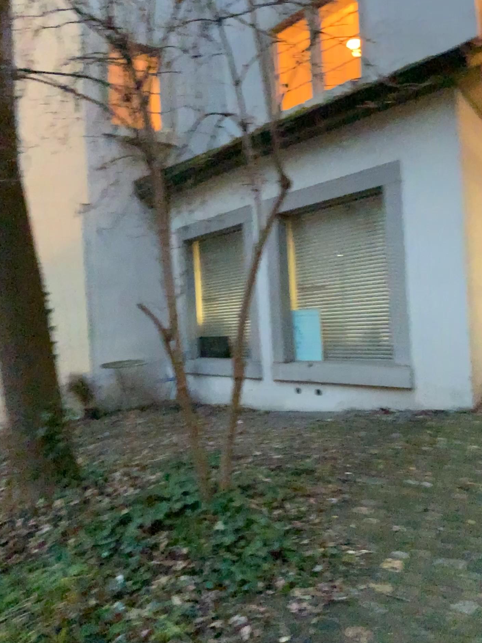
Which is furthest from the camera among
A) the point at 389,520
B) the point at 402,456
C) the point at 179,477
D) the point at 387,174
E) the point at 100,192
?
the point at 387,174

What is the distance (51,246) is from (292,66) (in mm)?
1834

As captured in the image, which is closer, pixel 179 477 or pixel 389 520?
pixel 389 520

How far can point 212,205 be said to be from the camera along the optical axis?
3.64m

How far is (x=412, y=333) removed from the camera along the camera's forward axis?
486 cm

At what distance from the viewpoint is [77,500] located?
298cm

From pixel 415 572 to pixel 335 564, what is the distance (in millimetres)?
335

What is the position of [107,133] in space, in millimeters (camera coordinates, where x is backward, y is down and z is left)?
(-3389, -1173, 832)

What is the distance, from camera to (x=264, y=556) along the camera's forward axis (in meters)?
2.51

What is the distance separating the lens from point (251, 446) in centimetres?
426

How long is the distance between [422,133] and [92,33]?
2.99m

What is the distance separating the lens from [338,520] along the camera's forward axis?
9.34 ft

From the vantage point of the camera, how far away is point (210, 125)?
3.15 m

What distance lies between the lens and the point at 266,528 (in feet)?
8.92

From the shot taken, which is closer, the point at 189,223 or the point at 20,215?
the point at 20,215

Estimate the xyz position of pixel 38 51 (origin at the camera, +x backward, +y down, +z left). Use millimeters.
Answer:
(-3074, -1531, 1149)

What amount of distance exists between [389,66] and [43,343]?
8.18 ft

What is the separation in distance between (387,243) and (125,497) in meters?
3.23

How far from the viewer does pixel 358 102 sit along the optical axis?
3.42m

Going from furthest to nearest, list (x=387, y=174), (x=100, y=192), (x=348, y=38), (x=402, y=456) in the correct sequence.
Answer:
(x=387, y=174) → (x=402, y=456) → (x=100, y=192) → (x=348, y=38)

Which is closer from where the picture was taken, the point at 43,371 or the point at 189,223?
the point at 43,371

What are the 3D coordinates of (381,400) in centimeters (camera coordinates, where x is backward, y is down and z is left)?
(-501, 72, -129)

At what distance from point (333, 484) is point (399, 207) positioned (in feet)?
8.48
